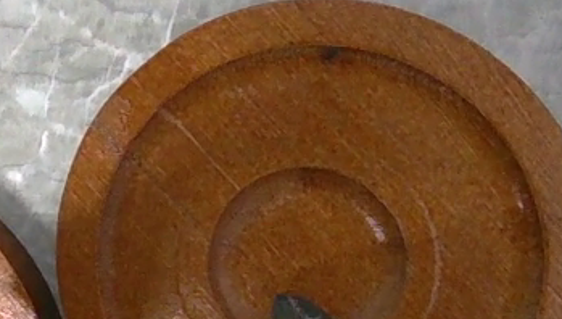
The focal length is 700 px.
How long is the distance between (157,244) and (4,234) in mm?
39

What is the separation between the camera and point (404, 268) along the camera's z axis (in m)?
0.15

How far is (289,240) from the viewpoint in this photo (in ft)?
0.50

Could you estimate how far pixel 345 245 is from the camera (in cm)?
15.1

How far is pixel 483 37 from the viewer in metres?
0.15

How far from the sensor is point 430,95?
0.14 meters

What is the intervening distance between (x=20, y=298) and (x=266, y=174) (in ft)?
0.21

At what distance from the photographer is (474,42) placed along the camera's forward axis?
153mm

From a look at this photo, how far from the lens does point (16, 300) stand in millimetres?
153

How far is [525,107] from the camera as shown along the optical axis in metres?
0.14

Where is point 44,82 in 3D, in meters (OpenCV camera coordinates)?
(-0.056, -0.018, 0.161)

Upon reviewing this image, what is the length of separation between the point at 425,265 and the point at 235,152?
0.146ft

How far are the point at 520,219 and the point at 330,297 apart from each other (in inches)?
1.56

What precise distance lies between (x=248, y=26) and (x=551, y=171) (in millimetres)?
63

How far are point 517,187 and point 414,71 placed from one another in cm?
3.0

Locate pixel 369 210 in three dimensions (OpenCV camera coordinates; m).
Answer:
(0.018, 0.011, 0.150)

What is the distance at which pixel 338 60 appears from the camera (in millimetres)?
146

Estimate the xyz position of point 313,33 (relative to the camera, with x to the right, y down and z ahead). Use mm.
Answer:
(6, -24, 143)
